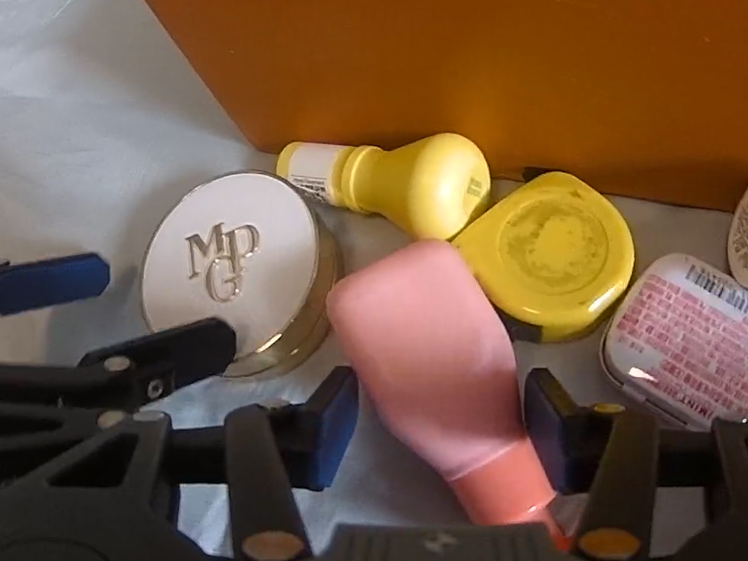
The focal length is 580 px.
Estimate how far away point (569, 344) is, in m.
0.18
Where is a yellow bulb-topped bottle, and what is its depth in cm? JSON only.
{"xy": [410, 182], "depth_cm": 18.3}
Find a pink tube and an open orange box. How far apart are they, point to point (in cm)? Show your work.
Pink tube: at (438, 363), depth: about 13.1 cm
Open orange box: at (605, 33), depth: about 13.7 cm
Gap in the image plane: about 9.2 cm
Depth gap = 13.7 - 13.1 = 0.6 cm
Total distance = sqrt(gap in the image plane^2 + depth gap^2) = sqrt(9.2^2 + 0.6^2) = 9.2 cm
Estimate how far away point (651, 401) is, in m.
0.16
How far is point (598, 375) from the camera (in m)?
0.17
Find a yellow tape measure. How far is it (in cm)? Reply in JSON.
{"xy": [547, 255], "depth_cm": 17.7}
